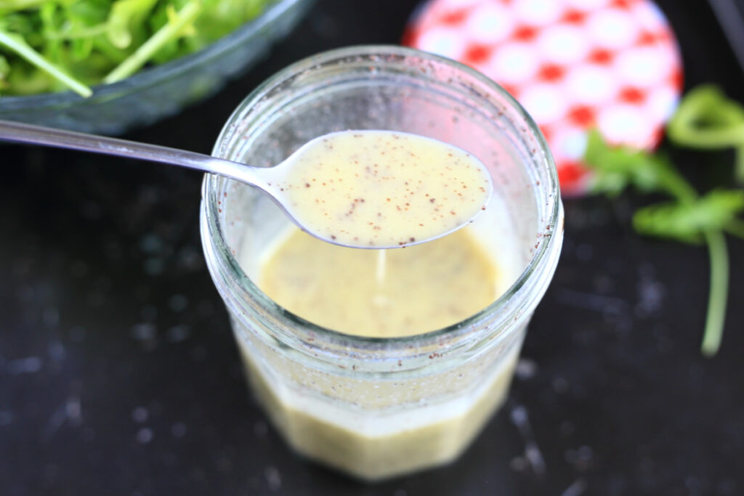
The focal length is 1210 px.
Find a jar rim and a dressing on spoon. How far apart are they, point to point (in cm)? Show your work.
Jar rim: at (403, 342), depth ≈ 24.6 cm
Dressing on spoon: at (381, 187), depth ≈ 26.9 cm
Offset across the image ≈ 3.3 cm
Depth offset = 26.9 - 24.6 = 2.3 cm
Straight-line distance = √(offset across the image² + depth offset²) = √(3.3² + 2.3²) = 4.0 cm
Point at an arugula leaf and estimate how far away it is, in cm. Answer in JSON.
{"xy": [631, 171], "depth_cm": 35.2}
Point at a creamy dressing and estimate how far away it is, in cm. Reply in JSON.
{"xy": [381, 283], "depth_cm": 30.6}
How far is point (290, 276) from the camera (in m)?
0.310
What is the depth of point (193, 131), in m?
0.362
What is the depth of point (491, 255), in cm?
31.3
